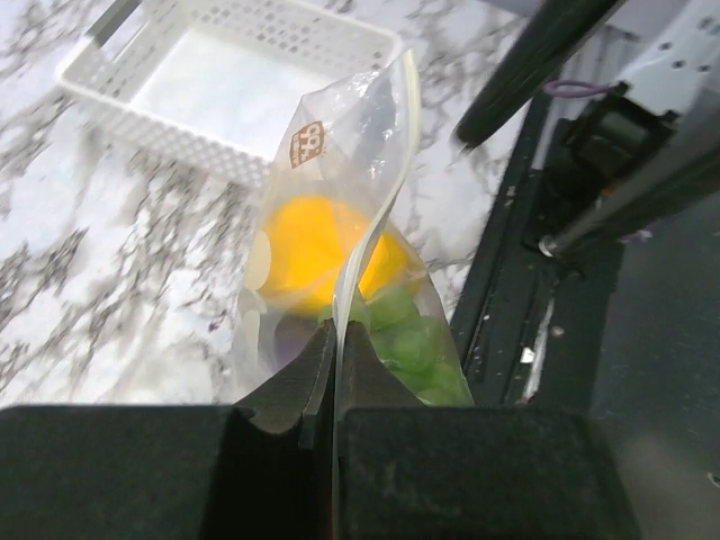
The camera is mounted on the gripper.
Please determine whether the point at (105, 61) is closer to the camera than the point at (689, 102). no
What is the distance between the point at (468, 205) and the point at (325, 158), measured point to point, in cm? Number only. 34
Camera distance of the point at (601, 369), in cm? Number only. 44
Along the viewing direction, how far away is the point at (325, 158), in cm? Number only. 19
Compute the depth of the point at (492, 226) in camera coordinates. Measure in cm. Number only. 50
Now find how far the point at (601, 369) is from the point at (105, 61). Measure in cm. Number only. 60
